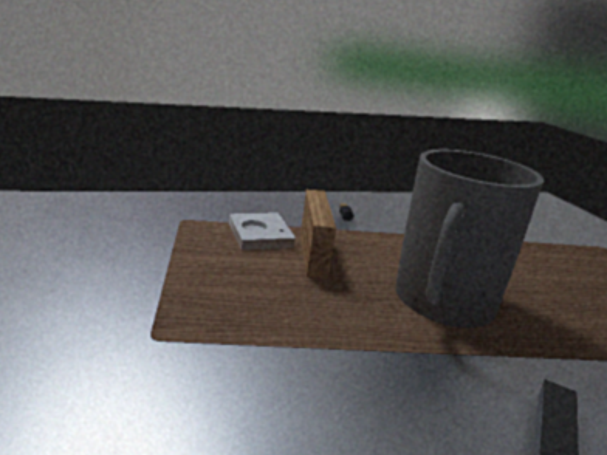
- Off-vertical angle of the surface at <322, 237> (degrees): 0
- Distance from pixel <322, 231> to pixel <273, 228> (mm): 92
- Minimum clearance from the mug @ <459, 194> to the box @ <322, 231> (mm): 59
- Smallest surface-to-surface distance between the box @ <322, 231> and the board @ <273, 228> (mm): 8
